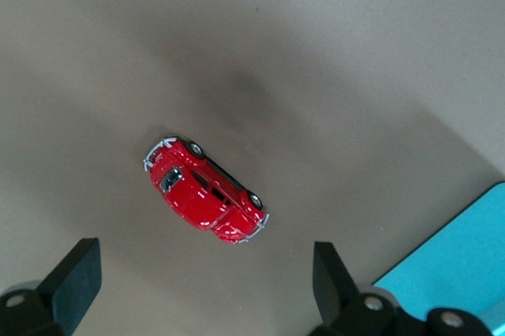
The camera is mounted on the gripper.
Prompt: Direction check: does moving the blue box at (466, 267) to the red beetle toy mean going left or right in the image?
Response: Left

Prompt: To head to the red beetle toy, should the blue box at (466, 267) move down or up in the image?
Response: Up

